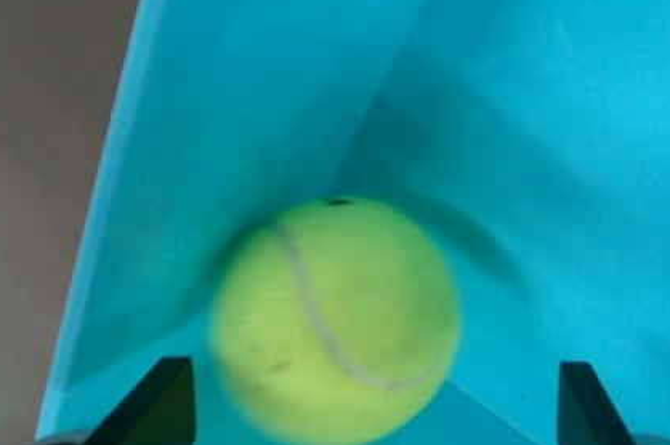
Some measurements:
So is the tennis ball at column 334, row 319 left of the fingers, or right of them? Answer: left
